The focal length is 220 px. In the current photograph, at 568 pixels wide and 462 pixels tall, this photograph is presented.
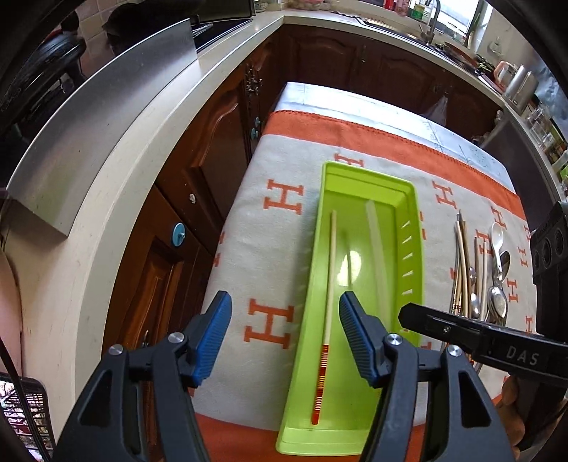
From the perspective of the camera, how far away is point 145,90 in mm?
192

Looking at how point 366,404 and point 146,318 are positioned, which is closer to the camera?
point 366,404

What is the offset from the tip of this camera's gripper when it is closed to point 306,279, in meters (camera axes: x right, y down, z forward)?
(0.025, 0.005, 0.099)

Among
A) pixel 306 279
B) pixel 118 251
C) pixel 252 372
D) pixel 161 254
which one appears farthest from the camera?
pixel 161 254

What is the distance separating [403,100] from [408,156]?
2.360 feet

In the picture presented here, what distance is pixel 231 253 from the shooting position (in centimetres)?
23.7

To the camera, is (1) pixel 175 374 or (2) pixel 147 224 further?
(2) pixel 147 224

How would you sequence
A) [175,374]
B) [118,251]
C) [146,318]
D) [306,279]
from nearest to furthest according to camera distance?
1. [175,374]
2. [118,251]
3. [306,279]
4. [146,318]

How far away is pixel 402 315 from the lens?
0.447 ft

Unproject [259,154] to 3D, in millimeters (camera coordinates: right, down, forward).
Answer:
(-33, -123, 291)

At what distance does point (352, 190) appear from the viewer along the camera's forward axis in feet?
0.86

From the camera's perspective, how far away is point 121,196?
155 millimetres

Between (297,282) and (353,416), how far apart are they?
168 millimetres

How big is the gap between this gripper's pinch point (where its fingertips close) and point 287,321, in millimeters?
94

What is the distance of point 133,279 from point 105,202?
109 millimetres

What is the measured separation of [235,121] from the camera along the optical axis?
454 mm

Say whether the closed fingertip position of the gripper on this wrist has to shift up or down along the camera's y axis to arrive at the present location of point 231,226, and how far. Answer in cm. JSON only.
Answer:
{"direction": "up", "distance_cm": 5.2}

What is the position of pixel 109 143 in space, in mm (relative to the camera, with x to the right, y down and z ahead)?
(-193, -109, 168)

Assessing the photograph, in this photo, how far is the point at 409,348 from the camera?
0.07 metres

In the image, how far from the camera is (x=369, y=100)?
0.38 metres

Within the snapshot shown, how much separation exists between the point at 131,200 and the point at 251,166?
16.6 cm

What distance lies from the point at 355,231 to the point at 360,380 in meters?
0.17

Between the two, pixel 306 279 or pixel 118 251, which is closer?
pixel 118 251

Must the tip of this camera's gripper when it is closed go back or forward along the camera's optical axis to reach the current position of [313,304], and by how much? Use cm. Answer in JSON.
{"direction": "forward", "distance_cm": 8.6}

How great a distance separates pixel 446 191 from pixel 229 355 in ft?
1.32

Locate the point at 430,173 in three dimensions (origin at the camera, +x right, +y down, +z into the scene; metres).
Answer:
(0.254, -0.116, 0.300)

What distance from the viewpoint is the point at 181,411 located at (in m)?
0.04
